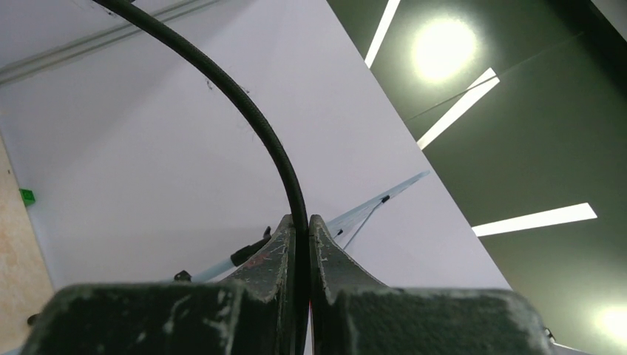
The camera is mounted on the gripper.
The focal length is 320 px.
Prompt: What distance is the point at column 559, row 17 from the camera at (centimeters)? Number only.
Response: 201.8

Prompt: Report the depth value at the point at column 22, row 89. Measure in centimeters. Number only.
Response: 83.5

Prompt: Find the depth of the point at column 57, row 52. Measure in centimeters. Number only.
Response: 84.2

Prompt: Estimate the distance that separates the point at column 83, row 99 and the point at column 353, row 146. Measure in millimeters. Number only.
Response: 730

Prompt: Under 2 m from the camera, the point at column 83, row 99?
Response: Yes

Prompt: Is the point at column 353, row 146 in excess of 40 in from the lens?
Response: No

